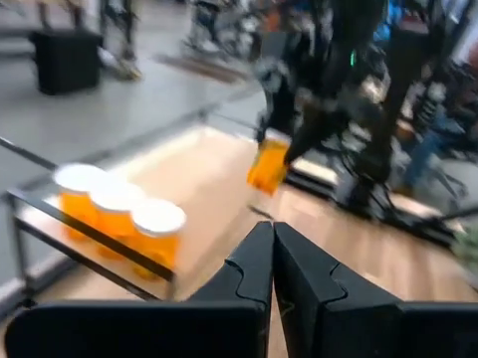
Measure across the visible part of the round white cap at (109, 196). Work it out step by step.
Actual size ≈ 4.7 cm
Opposite edges: (90, 196), (143, 196)
Apparent size = 143 - 90 = 53 px
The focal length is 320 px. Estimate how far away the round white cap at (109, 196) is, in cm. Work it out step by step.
Depth = focal length · actual size / apparent size = 320 · 4.7 / 53 = 28.4 cm
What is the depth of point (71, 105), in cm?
297.7
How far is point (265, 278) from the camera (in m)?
0.066
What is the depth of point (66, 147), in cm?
235.8
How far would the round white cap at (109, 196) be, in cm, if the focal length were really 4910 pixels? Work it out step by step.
Depth = focal length · actual size / apparent size = 4910 · 4.7 / 53 = 435.4 cm
